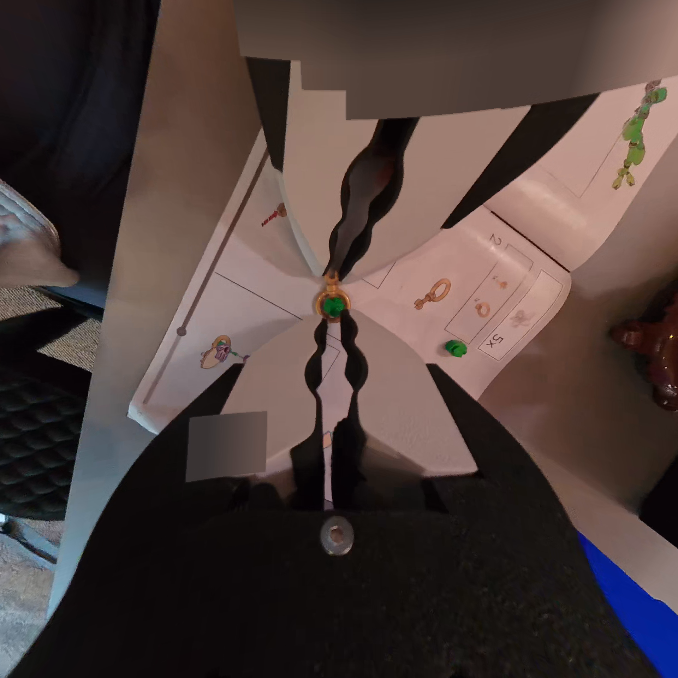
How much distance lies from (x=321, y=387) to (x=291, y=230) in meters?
0.087

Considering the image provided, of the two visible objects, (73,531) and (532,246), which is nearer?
(532,246)

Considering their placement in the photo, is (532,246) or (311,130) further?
(532,246)

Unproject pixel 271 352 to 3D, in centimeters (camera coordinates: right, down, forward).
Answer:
(-2.4, 0.5, 9.9)

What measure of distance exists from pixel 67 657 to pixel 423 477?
61 mm

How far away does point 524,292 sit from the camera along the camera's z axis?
15.8 cm

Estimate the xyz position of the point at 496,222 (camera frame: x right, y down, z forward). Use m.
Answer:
(0.083, -0.061, 0.149)

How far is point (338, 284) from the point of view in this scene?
151mm

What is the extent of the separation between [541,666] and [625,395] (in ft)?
0.712

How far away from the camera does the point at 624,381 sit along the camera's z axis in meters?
0.182

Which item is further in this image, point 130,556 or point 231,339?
point 231,339

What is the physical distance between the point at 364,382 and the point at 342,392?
83 millimetres

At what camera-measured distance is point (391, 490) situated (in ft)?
0.228

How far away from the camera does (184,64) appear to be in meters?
0.122

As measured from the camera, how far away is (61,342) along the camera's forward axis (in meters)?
0.835

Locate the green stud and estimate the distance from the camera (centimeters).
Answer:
(333,307), 14.9 centimeters

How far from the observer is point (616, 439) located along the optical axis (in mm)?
193

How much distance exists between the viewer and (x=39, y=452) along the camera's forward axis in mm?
203
